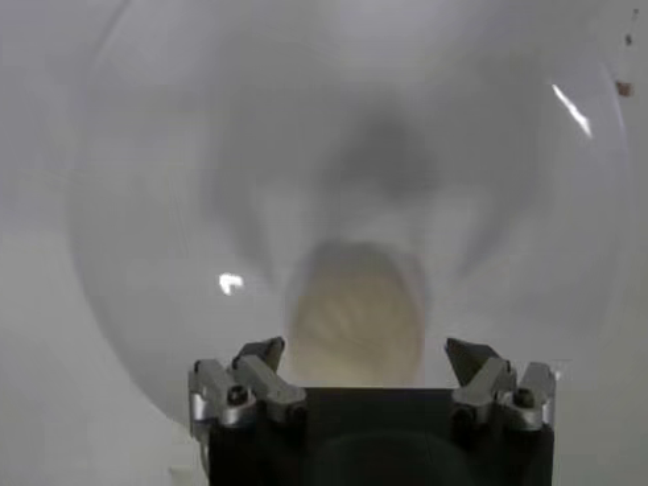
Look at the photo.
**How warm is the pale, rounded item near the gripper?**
Can't tell from the photo

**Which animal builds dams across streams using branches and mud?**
The beaver

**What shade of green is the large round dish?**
The large round dish isn't green; it's white.

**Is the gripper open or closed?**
Open

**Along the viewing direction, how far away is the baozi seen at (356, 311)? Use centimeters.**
26.3cm

